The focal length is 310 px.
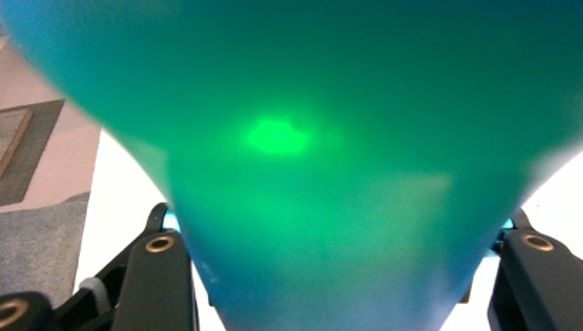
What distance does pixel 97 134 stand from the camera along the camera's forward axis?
121.8 cm

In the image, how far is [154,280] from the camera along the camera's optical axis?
6.1cm

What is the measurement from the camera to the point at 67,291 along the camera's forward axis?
0.250 meters

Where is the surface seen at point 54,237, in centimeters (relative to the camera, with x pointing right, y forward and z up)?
(-20.7, 27.1, -6.3)

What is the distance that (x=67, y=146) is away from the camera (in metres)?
1.184

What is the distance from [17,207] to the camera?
39.36 inches

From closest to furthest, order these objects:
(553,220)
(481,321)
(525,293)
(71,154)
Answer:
(525,293)
(481,321)
(553,220)
(71,154)

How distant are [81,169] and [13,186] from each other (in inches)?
8.61

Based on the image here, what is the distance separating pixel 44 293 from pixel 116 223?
0.123 m

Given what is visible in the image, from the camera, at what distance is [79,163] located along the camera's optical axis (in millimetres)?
1121

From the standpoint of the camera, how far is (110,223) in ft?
0.631

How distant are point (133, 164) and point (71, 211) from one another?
0.126 m

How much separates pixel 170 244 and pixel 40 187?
128.6 cm

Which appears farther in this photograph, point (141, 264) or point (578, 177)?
point (578, 177)

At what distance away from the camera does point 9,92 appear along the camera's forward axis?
1.455 meters

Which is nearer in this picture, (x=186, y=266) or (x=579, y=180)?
(x=186, y=266)

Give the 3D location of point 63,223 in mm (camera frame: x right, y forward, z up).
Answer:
(-208, 283, -53)

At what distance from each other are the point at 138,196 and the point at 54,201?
105.0cm

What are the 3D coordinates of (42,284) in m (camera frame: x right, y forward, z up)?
(-0.201, 0.250, -0.096)

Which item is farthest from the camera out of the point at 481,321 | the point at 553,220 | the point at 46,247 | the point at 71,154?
the point at 71,154

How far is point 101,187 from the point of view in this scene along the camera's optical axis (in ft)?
0.697

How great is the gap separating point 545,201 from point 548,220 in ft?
0.045
